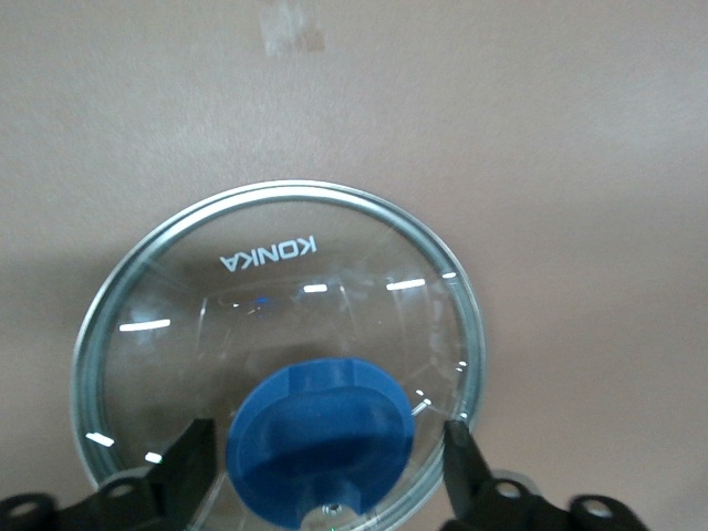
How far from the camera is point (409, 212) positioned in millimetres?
189

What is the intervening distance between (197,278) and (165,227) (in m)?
0.02

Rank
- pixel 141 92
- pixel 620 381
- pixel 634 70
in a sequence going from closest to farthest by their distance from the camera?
1. pixel 141 92
2. pixel 634 70
3. pixel 620 381

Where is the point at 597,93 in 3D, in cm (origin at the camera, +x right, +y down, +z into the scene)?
(11.7, -8.6, 20.6)

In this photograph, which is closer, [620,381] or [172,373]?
[172,373]

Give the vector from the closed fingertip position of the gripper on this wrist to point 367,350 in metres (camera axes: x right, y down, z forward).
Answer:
(0.015, -0.027, 0.028)

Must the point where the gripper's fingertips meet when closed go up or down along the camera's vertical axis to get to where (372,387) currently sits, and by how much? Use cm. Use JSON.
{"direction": "up", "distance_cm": 2.4}

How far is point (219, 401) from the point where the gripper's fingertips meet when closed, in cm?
4.9

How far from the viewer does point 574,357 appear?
22.5 cm

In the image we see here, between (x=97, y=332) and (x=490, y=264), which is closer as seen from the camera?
(x=97, y=332)

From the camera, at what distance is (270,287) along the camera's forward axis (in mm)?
176

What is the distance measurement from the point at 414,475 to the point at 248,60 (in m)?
0.20

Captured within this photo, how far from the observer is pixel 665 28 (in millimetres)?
211

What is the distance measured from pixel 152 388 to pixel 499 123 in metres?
0.19

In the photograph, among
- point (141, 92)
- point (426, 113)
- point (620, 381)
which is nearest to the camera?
point (141, 92)

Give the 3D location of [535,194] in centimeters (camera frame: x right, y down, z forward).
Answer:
(8.6, -3.7, 20.5)

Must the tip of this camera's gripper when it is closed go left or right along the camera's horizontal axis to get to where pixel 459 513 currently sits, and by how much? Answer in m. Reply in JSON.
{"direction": "right", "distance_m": 0.038}

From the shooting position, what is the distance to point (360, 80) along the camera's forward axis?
0.17m

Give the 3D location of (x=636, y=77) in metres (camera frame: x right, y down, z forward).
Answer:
(0.139, -0.096, 0.211)

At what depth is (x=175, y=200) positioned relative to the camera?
0.16m

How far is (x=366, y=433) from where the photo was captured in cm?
13.7

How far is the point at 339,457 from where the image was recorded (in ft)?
0.44

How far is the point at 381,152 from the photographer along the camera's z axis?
7.16 inches

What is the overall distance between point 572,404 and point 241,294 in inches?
7.20

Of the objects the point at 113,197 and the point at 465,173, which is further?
the point at 465,173

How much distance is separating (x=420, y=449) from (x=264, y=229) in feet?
0.42

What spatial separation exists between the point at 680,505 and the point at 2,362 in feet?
1.19
